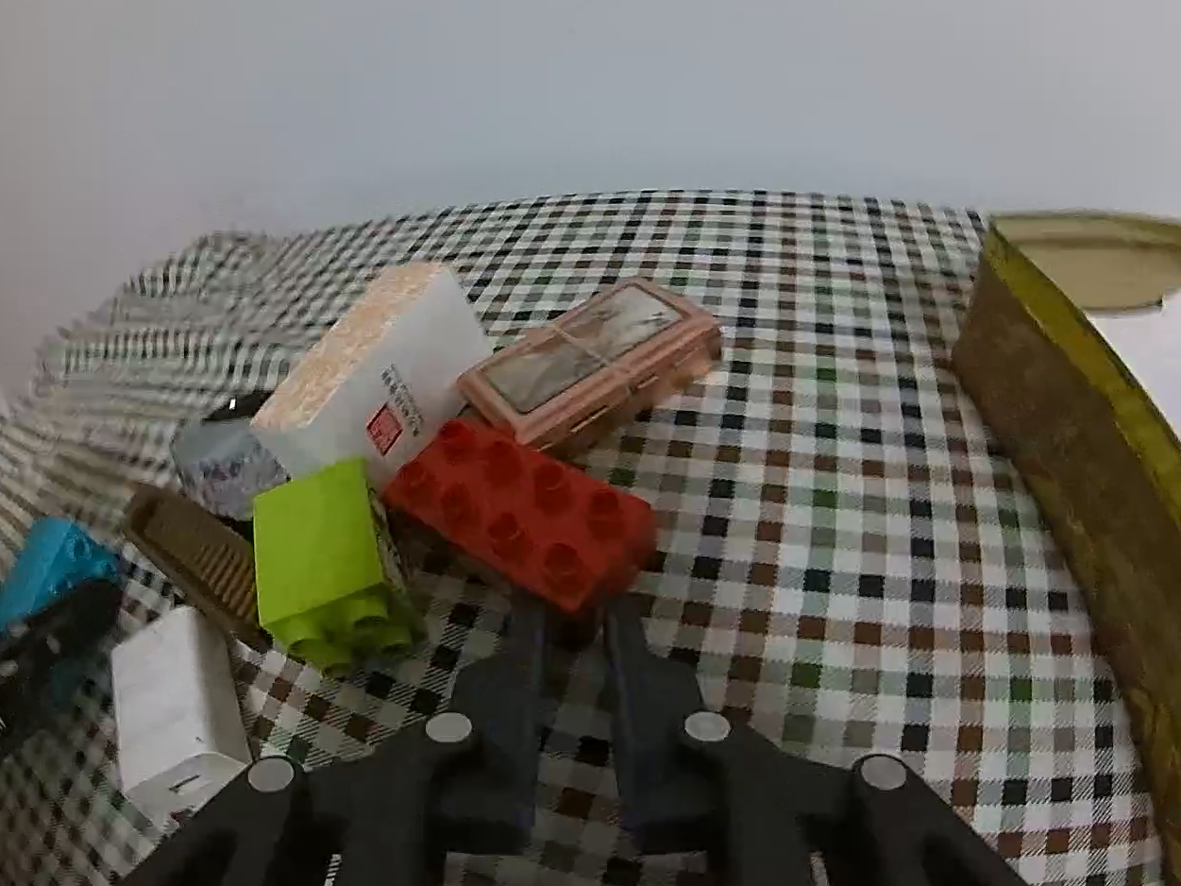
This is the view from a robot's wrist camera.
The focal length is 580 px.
gripper aperture needed for the red box near <559, 532>, in m? Use a full sentence.
Answer:
A grasp on the red box near <559, 532> requires a jaw opening of about 0.028 m.
I want to know how far the red box near <559, 532> is from the camera. Give it in m. Use a full sentence.
Answer:
The camera's distance to the red box near <559, 532> comes out to 0.122 m.
How far do you reckon the green box near <333, 600> is from the red box near <559, 532>, in m? Use a full sentence.
Answer:
Taking depth into account, the green box near <333, 600> and the red box near <559, 532> are 0.049 m apart.
